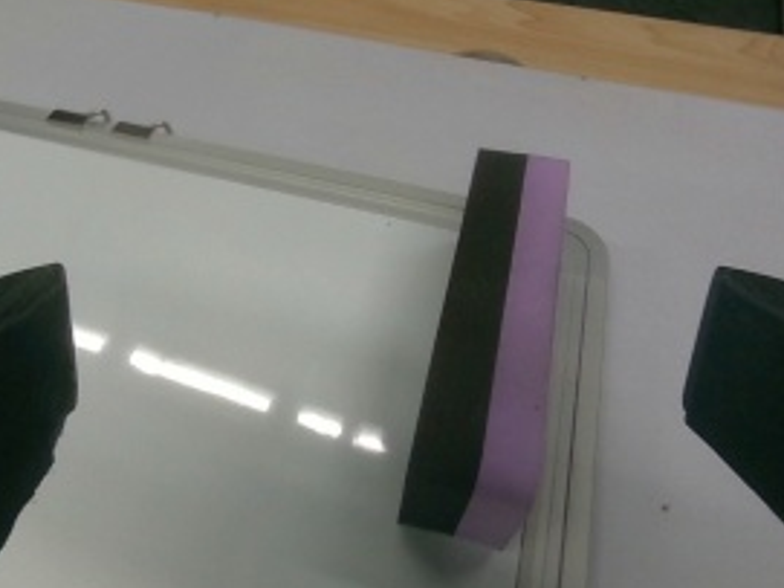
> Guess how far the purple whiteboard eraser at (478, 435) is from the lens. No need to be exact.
Around 14cm.
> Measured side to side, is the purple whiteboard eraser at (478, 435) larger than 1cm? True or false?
True.
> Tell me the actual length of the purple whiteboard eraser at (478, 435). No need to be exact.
Around 11cm.
